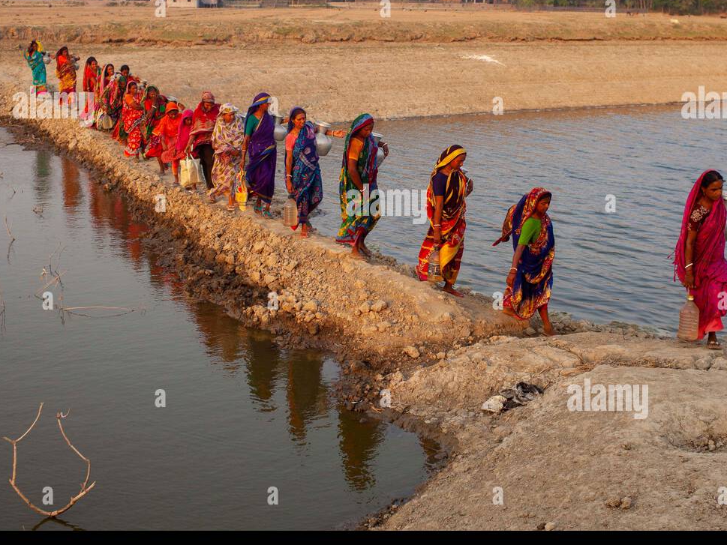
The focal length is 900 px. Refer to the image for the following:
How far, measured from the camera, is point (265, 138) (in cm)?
1059

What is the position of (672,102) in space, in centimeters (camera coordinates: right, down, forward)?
(983, -541, 2820)

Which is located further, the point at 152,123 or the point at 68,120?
the point at 68,120

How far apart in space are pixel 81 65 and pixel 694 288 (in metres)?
21.8

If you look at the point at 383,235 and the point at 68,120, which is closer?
the point at 383,235

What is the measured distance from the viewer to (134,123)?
14989 millimetres

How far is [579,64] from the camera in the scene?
95.3 ft

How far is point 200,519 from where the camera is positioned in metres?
5.59

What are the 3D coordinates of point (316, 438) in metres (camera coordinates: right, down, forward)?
(-0.34, 1.21, 6.60)

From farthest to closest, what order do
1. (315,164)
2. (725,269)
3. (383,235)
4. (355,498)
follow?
(383,235), (315,164), (725,269), (355,498)

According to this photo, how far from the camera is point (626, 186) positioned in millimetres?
15716

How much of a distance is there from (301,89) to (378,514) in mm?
19190

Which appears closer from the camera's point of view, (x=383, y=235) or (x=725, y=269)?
(x=725, y=269)

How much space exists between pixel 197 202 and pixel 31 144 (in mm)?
7921

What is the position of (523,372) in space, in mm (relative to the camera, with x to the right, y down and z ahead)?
(1224, 764, 6899)

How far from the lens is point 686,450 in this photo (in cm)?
525

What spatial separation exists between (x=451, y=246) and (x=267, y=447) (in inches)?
109

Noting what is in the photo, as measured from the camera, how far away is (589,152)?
62.2 ft

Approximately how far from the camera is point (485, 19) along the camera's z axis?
36307 millimetres

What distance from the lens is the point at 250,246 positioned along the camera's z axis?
10.1 m

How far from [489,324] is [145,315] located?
348cm

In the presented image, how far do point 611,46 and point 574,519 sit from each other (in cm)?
3008

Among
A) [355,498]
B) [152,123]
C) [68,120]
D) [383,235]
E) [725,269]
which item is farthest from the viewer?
[68,120]
